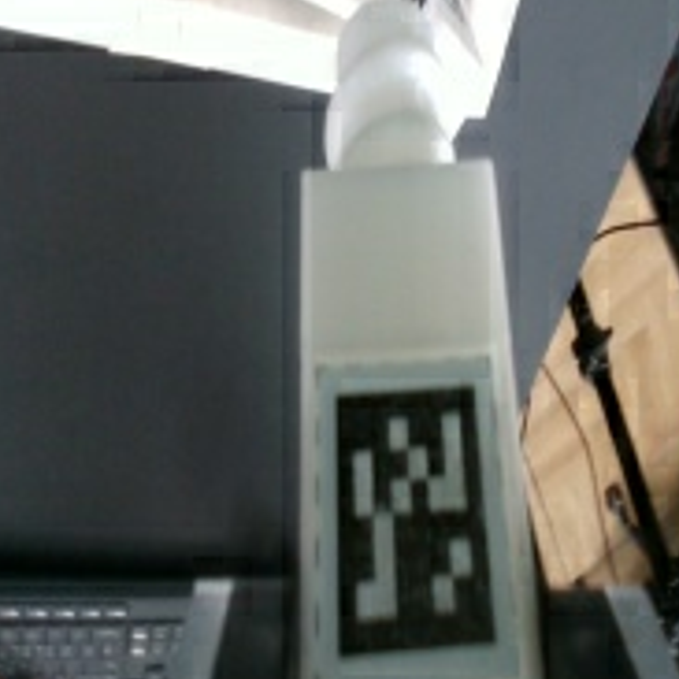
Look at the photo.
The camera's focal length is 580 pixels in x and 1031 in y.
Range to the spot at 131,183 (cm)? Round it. 39
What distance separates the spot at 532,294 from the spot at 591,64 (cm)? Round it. 13
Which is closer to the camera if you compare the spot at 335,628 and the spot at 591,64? spot at 335,628
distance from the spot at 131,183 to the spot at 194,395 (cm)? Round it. 13
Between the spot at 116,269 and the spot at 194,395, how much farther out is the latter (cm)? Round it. 7
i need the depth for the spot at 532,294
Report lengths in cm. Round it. 50
